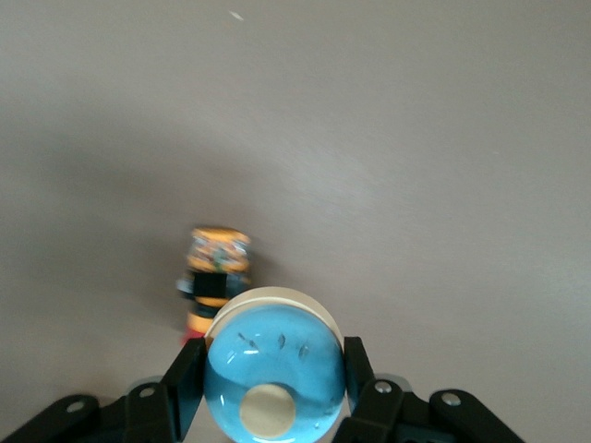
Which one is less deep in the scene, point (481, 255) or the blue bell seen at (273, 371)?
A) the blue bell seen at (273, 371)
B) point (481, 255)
A

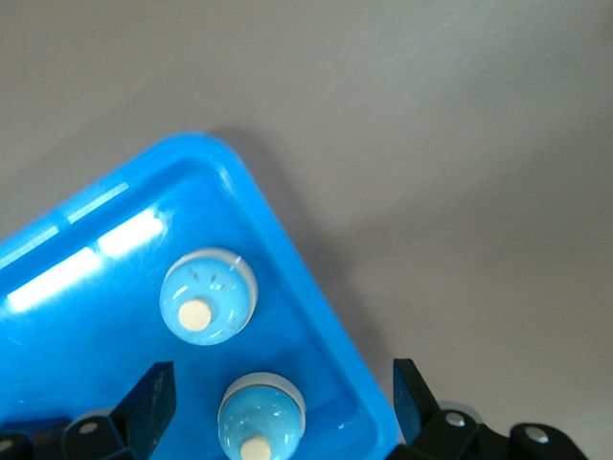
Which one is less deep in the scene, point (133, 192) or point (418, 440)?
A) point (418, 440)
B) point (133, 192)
A

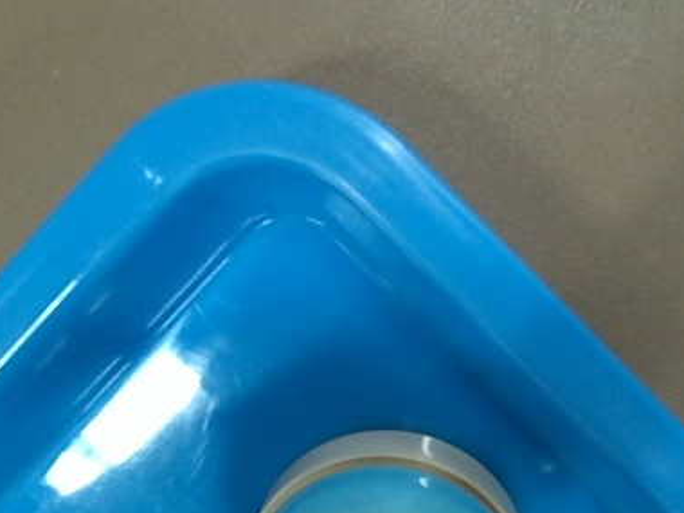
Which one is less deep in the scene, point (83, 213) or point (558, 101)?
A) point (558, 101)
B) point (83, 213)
B

